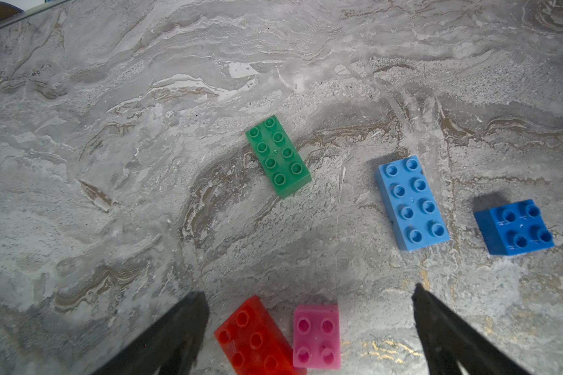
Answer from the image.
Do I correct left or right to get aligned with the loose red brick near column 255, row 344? Left
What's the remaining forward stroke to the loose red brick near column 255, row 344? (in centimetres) 2.4 centimetres
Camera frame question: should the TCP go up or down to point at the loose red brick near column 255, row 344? Down
